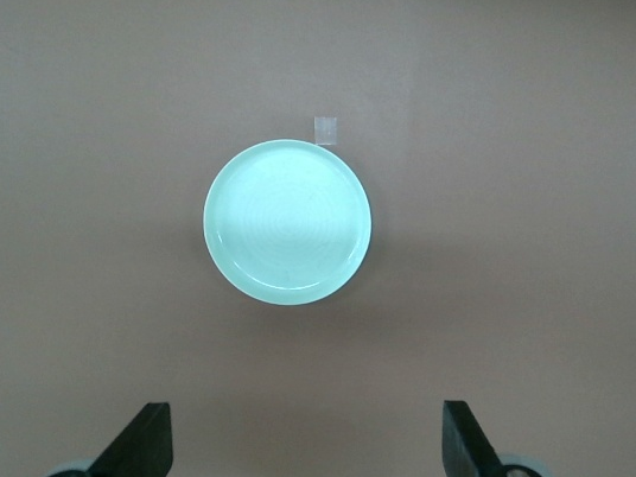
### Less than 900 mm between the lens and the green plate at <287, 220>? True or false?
true

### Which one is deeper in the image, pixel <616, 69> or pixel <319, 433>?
pixel <319, 433>

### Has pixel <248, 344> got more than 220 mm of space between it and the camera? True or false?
true

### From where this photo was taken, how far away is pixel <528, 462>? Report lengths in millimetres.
565 mm

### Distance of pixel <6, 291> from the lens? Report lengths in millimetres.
549 mm

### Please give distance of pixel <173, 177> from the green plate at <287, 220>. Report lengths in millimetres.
136 mm

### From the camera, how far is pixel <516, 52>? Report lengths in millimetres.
488 mm

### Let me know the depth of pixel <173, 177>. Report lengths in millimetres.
522 mm

